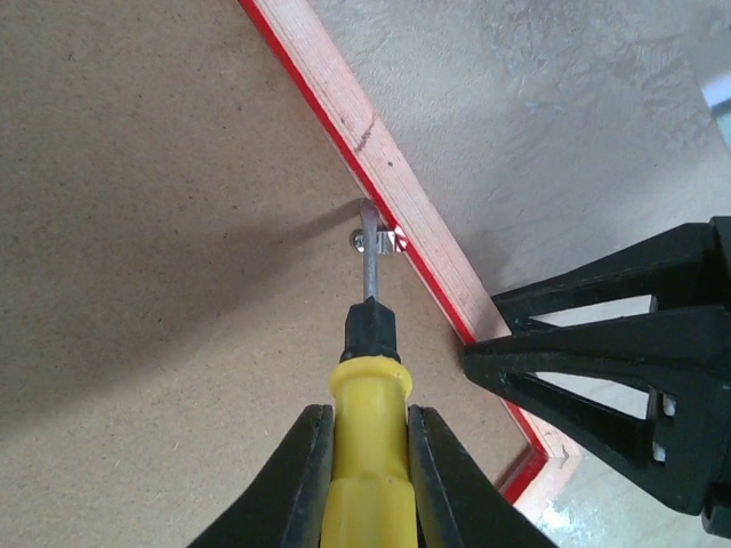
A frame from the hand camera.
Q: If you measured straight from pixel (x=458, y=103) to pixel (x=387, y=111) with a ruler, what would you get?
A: 3 cm
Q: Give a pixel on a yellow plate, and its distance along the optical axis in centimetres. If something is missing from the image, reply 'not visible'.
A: not visible
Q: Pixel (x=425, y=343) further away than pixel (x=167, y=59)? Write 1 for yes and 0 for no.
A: 1
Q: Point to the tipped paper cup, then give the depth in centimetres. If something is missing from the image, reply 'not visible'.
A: not visible
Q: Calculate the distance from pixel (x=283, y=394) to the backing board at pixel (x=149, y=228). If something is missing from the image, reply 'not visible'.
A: 6 cm
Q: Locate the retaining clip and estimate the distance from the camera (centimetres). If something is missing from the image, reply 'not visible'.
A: (x=384, y=240), 15 cm
